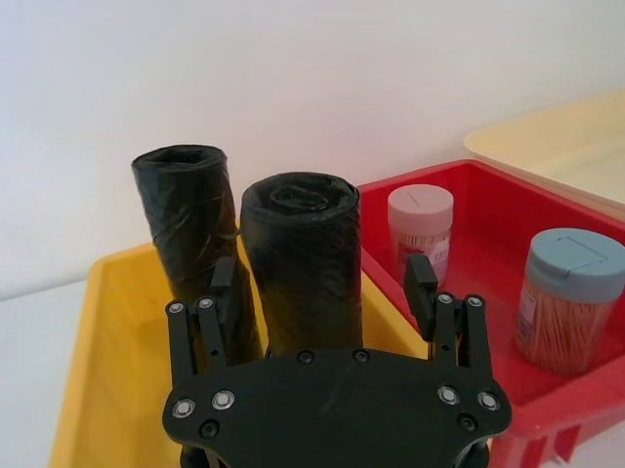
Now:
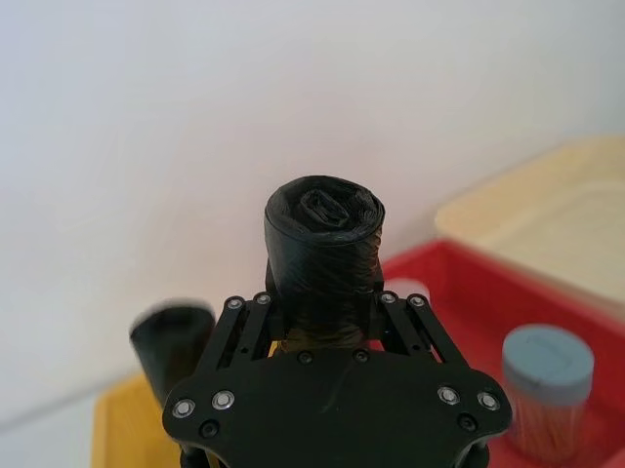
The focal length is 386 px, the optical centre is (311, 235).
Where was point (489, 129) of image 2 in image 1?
[538, 48]
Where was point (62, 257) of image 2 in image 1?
[66, 118]
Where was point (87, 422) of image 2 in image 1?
[84, 298]
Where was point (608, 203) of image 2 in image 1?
out of view
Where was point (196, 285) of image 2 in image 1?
hidden
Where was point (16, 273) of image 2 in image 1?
[17, 127]
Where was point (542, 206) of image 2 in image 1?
[580, 147]
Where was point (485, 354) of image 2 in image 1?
[502, 271]
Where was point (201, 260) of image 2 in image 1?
hidden
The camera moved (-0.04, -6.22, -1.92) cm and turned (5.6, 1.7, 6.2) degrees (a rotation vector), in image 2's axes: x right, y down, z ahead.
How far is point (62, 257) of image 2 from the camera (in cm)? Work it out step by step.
Match in image 1: (66, 118)
Lens distortion: small
Corrected for the turn = (66, 118) rotated by (-5.6, -1.7, -6.2) degrees = (46, 184)
Disparity in y = 184 - 257 = -73 px
Pixels from centre = 184 - 235 = -51 px
Depth = (focal length * move down - pixels from centre * move ahead) / disparity = (386 * (-6.22) - (-51) * (-1.92)) / (-73) = (-2400.92 - 97.92) / (-73) = -2498.84 / (-73) = 34.2 cm
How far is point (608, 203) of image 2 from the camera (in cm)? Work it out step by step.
Match in image 1: out of view, so can't triangulate
Estimated depth: about 52.6 cm
